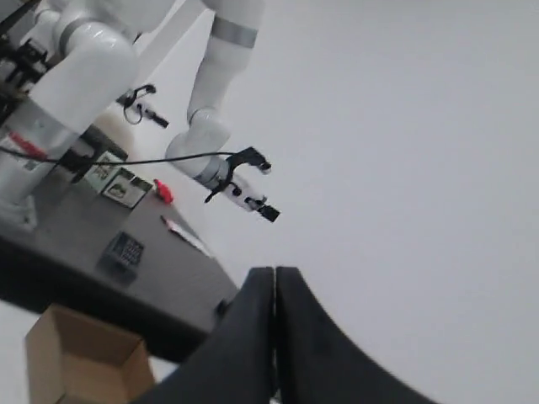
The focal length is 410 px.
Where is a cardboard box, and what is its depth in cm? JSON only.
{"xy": [85, 361], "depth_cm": 56.2}
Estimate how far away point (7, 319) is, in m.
0.54
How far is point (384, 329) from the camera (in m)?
0.98
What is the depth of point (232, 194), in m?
0.93
